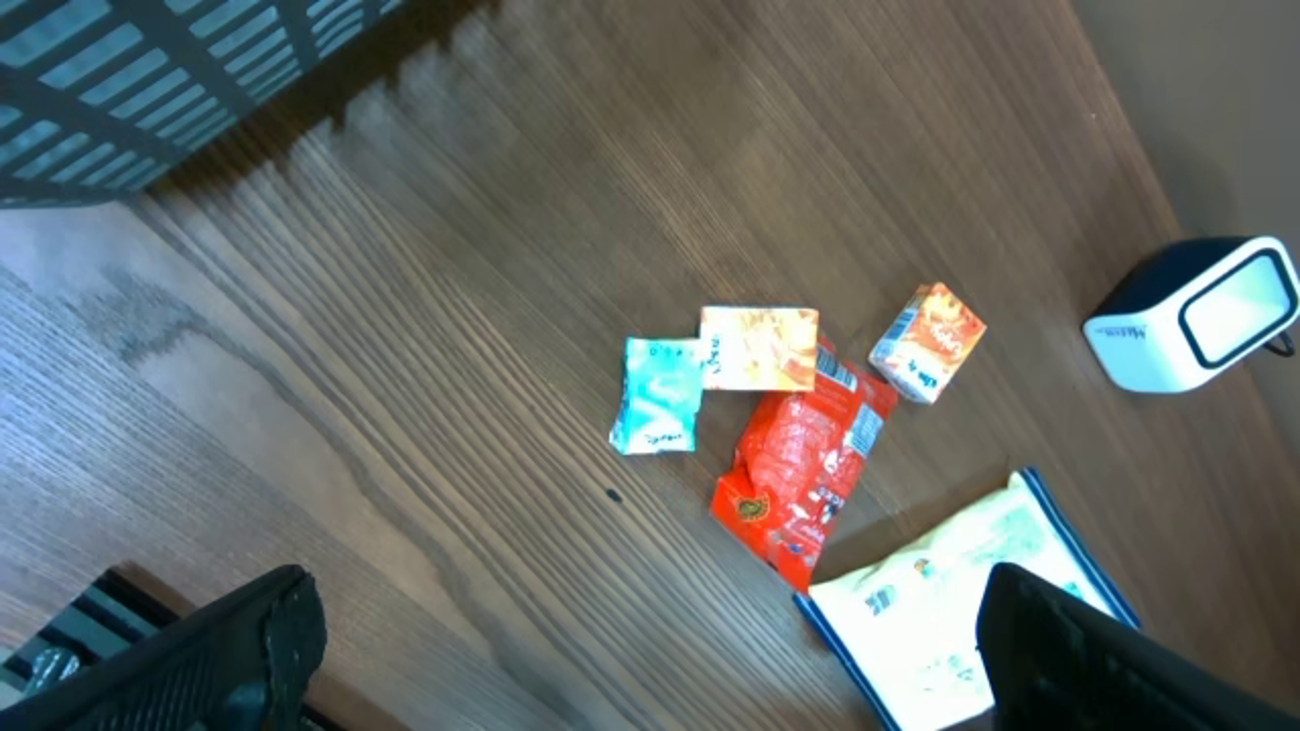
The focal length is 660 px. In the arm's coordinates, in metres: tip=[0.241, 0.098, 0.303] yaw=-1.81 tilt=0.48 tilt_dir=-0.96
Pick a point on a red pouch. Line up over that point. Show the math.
Red pouch: pixel (787, 484)
Where the gripper would land: (478, 370)
Error right in the picture ~ 0.191 m
Error up in the picture ~ -0.076 m
Picture right, in the arm's axes = (cos(yaw), sin(yaw)) = (cos(-1.81), sin(-1.81)) = (-0.237, -0.972)
Picture up, in the arm's axes = (-sin(yaw), cos(yaw)) = (0.972, -0.237)
Move = error right * picture right + error up * picture up = 0.191 * (-0.237, -0.972) + (-0.076) * (0.972, -0.237) = (-0.119, -0.168) m
Goal = tip + move = (0.241, 0.098) + (-0.119, -0.168) = (0.122, -0.070) m
Distance to move = sqrt((-0.119)**2 + (-0.168)**2) = 0.206 m
Lined up before the move (within 0.02 m)? 0.206 >= 0.02, so no
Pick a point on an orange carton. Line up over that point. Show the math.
Orange carton: pixel (923, 348)
Where the gripper would land: (478, 370)
Error right in the picture ~ 0.304 m
Error up in the picture ~ 0.010 m
Picture right, in the arm's axes = (cos(yaw), sin(yaw)) = (cos(-1.81), sin(-1.81)) = (-0.237, -0.972)
Picture up, in the arm's axes = (-sin(yaw), cos(yaw)) = (0.972, -0.237)
Move = error right * picture right + error up * picture up = 0.304 * (-0.237, -0.972) + 0.010 * (0.972, -0.237) = (-0.062, -0.298) m
Goal = tip + move = (0.241, 0.098) + (-0.062, -0.298) = (0.179, -0.200) m
Distance to move = sqrt((-0.062)**2 + (-0.298)**2) = 0.304 m
Lined up before the move (within 0.02 m)? 0.304 >= 0.02, so no
